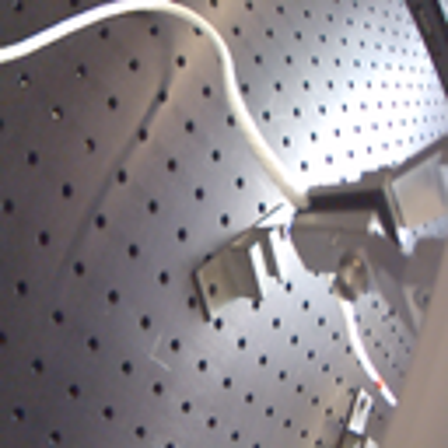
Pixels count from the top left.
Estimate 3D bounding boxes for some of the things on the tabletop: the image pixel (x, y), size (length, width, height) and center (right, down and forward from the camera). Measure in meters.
- metal bracket: [253, 264], [0.089, 0.043, 0.029], [0.026, 0.023, 0.259] m

